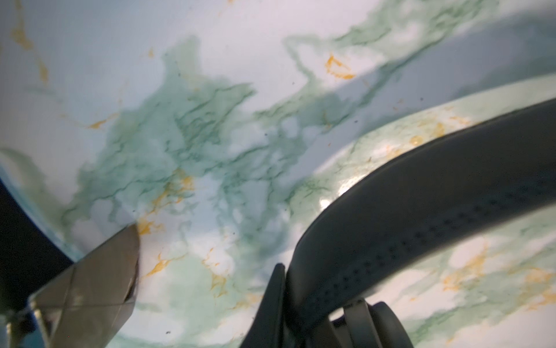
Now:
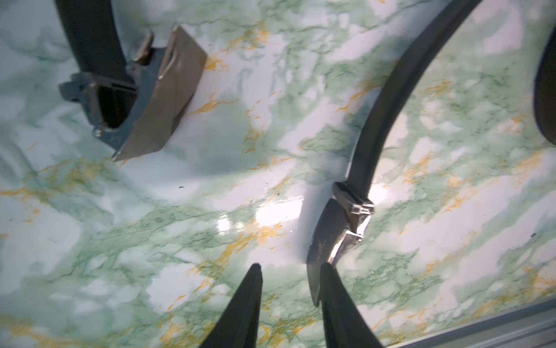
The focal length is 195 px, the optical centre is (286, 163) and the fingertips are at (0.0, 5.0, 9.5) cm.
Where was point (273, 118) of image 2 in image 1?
[235, 260]
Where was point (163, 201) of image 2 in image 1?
[157, 344]
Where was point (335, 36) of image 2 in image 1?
[285, 152]
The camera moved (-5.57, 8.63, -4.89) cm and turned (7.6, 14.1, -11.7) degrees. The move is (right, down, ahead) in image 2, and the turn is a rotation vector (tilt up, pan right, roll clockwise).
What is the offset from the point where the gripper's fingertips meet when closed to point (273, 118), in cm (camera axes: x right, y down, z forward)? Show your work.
Match in image 1: (235, 260)
Lens distortion: small
With the camera's turn undone = (235, 260) rotated by (-7.6, -14.1, 11.7) degrees = (145, 289)
Parallax in y = 289 - 118 = 171 px
Pixels from centre = 289 - 163 = 126 px
Depth = (focal length × move down - pixels from centre × move ahead) / parallax = (195 × 8.63 - 126 × (-4.89)) / 171 = (1682.85 - (-616.14)) / 171 = 2298.99 / 171 = 13.4 cm
Right of the camera = (x - centre x) × depth / focal length = (273 - 286) × 13.4 / 195 = -0.9 cm
Down from the camera = (y - centre y) × depth / focal length = (118 - 163) × 13.4 / 195 = -3.1 cm
Offset = (right, down, depth) - fingertips = (-0.9, -3.1, 13.4) - (0.0, 5.0, 9.5) = (-0.9, -8.1, 3.9) cm
Would closing now pinch that exact spot? no
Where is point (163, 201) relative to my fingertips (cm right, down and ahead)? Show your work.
Match in image 1: (157, 344)
Lens distortion: small
With the camera's turn undone = (157, 344) rotated by (-7.6, -14.1, 11.7) degrees = (-22, 415)
Parallax in y = 415 - 201 = 214 px
Pixels from centre = 415 - 163 = 252 px
Depth = (focal length × move down - pixels from centre × move ahead) / parallax = (195 × 8.63 - 252 × (-4.89)) / 214 = (1682.85 - (-1232.28)) / 214 = 2915.13 / 214 = 13.6 cm
Right of the camera ≈ -8.7 cm
Down from the camera ≈ 2.5 cm
Offset = (right, down, depth) - fingertips = (-8.7, 2.5, 13.6) - (0.0, 5.0, 9.5) = (-8.7, -2.5, 4.1) cm
Would closing now pinch that exact spot? no
